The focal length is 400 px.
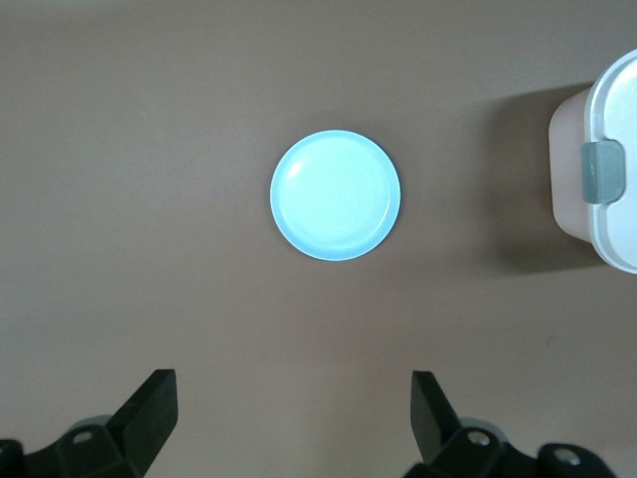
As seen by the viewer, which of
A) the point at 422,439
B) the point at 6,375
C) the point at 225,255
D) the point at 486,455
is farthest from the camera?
the point at 6,375

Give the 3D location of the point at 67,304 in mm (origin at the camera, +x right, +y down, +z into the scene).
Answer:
(-409, 107, 642)

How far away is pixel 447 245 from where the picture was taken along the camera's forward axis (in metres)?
0.590

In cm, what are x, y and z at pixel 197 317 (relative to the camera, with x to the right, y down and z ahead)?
(-19.2, 12.4, 63.2)

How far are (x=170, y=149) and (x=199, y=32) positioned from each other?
171mm

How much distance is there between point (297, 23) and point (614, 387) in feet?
2.370

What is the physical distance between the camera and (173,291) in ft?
2.058

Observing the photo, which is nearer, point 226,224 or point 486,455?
point 486,455

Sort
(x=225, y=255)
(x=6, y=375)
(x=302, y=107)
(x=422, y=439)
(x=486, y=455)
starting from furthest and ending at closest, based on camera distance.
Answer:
(x=6, y=375), (x=225, y=255), (x=302, y=107), (x=422, y=439), (x=486, y=455)

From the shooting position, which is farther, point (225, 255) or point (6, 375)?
point (6, 375)

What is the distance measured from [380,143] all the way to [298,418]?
456 millimetres

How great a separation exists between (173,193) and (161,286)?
0.148m

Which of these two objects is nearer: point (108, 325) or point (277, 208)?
point (277, 208)

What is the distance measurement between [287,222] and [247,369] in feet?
0.822

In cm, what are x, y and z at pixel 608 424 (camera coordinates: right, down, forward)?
(45.7, 29.1, 61.9)

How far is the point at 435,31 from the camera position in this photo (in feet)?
1.788

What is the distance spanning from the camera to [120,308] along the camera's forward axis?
63.7cm

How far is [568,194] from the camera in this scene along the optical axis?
501 mm

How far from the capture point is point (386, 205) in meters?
0.575

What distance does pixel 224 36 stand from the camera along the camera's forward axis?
0.563 metres

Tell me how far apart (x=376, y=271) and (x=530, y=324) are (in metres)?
0.249

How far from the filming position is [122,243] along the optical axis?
620 millimetres

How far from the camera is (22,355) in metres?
0.661
